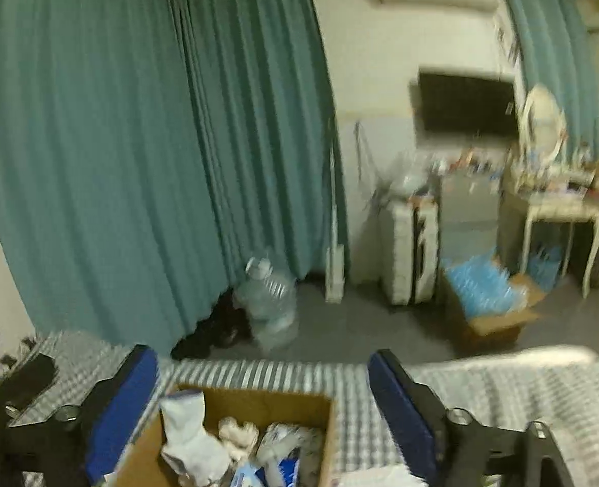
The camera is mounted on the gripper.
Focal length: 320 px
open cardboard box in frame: yes
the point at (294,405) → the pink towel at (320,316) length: can't see any pink towel
